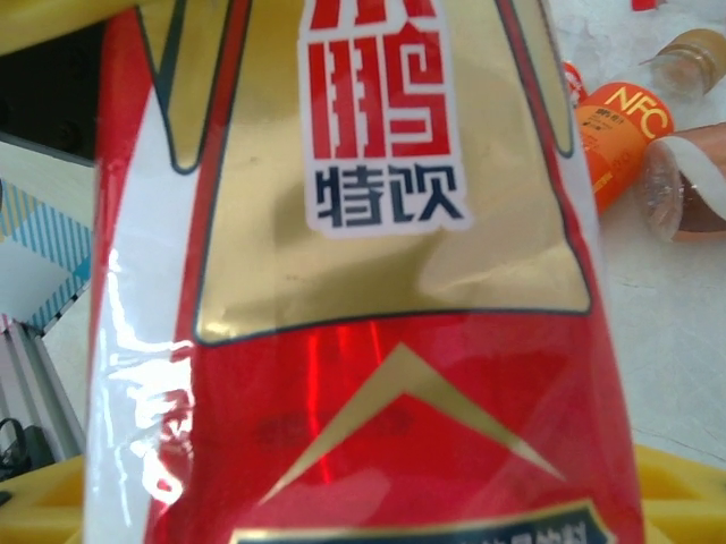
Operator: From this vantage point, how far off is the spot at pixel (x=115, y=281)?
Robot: Its depth is about 2.4 inches.
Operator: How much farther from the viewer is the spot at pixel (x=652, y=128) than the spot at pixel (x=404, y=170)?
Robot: Something like 7.6 inches.
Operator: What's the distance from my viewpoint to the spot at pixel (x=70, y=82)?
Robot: 3.4 inches or so.
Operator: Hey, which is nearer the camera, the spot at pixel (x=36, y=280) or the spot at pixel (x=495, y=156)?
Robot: Closer: the spot at pixel (x=495, y=156)
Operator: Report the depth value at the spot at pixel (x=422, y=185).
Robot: It's about 2.4 inches away.
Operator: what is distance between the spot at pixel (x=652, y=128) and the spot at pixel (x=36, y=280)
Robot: Somewhere around 26.9 inches.
